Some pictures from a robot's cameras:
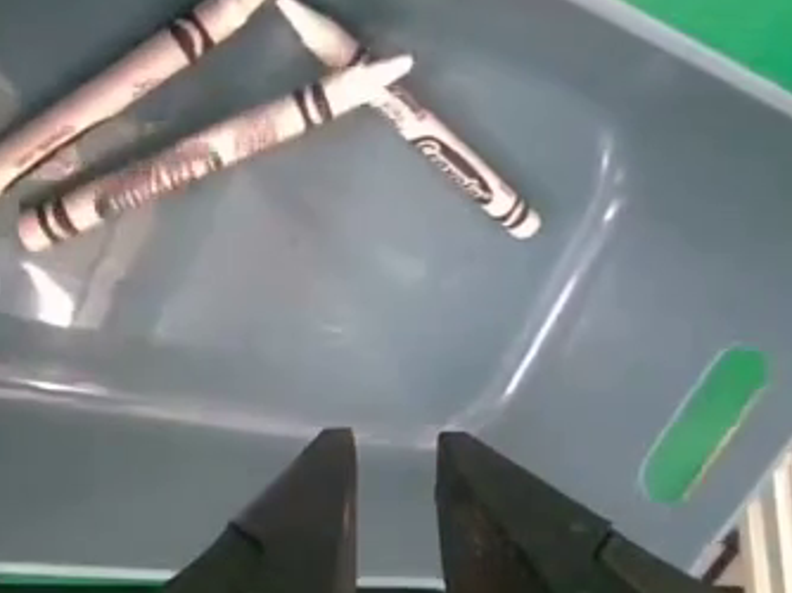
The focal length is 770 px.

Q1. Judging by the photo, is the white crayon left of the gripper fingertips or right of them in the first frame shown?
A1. left

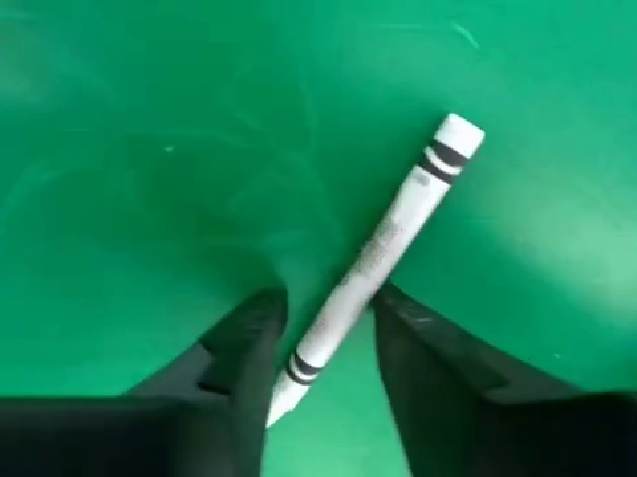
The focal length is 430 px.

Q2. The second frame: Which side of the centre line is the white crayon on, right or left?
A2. right

